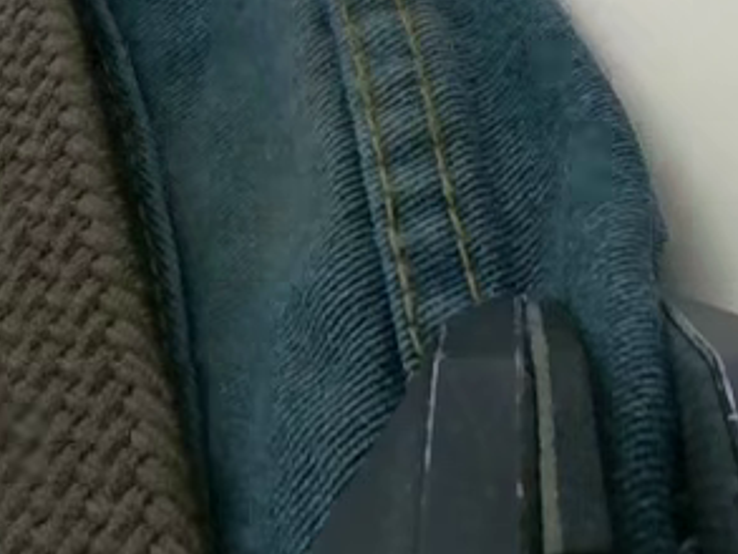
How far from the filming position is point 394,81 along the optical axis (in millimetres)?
110

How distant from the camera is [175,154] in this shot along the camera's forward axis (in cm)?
13.8

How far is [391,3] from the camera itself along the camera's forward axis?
116mm

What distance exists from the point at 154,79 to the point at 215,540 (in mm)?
70

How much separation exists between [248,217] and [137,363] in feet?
0.069

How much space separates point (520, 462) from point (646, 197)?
0.041m

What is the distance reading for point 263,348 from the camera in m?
0.110

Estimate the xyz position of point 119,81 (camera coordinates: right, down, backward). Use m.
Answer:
(-0.035, -0.027, -0.147)

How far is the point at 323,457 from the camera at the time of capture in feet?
0.306

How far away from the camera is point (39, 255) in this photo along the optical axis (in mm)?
132

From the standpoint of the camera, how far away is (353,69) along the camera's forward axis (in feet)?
0.368

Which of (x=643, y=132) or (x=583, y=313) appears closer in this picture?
(x=583, y=313)

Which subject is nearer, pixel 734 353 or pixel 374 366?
pixel 734 353

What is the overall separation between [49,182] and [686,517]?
9.9 cm

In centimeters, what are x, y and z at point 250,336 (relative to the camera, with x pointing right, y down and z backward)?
(-1.3, 0.7, -11.3)

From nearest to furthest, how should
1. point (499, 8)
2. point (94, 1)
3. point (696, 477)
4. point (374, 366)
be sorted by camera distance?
point (696, 477) → point (374, 366) → point (499, 8) → point (94, 1)

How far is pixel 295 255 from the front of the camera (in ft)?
0.359

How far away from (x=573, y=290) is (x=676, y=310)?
11 mm

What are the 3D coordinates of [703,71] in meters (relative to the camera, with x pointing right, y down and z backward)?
(0.039, -0.024, -0.112)

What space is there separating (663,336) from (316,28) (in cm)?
6.0

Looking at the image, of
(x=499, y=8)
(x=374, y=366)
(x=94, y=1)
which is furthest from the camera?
(x=94, y=1)

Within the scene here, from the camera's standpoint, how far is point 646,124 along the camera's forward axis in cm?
11.4

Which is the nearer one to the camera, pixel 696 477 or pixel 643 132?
pixel 696 477
